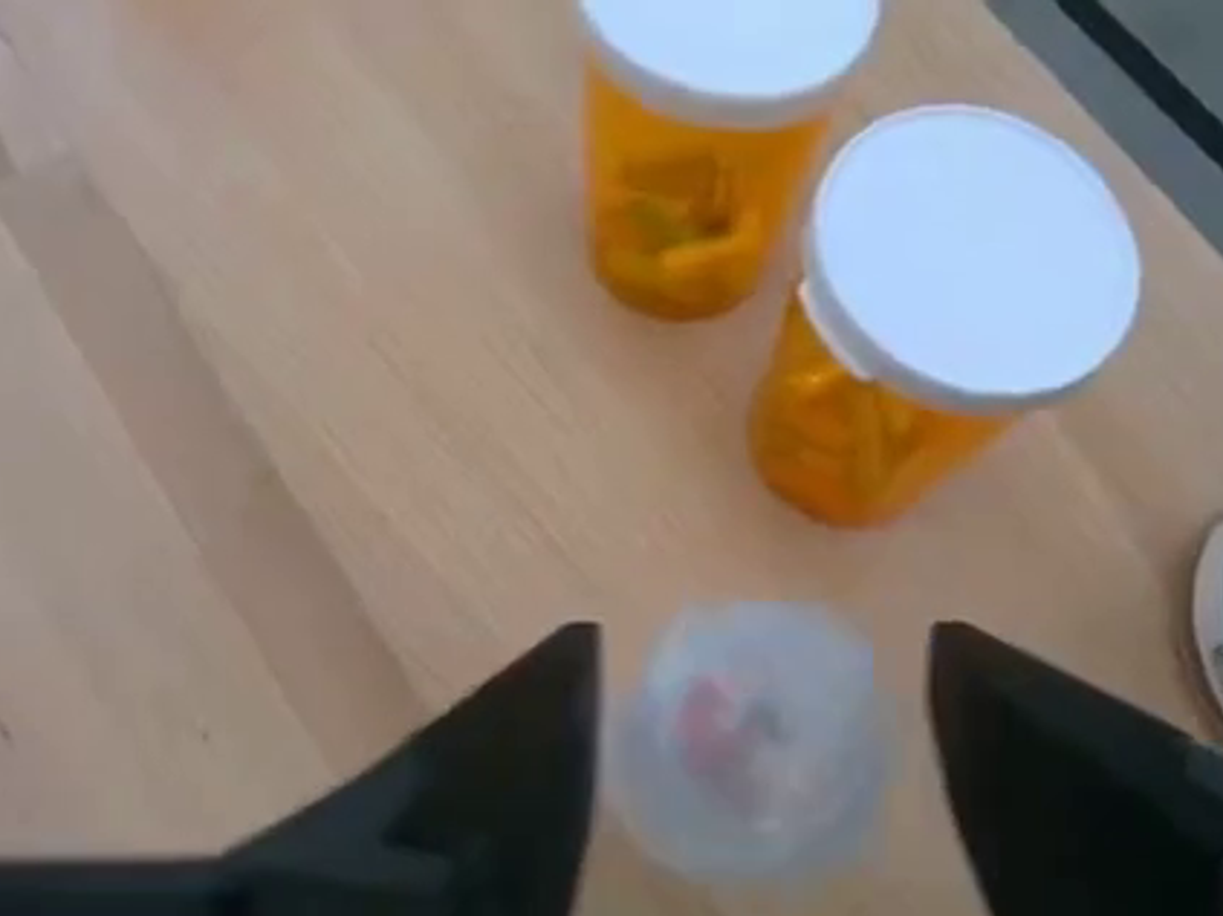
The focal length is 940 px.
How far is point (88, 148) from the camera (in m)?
0.344
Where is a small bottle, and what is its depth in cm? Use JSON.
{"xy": [718, 73], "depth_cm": 12.2}
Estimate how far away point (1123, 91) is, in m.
1.274
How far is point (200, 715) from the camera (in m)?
0.285
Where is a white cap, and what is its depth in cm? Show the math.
Position in the image: (967, 293)
Opposite edges: (815, 194), (1126, 327)
Apparent span = sqrt((1126 - 815)**2 + (327 - 194)**2) = 338 px
True span ~ 4.3 cm
Distance from the camera = focal length * true span / apparent span = 940 * 4.3 / 338 = 12.0 cm
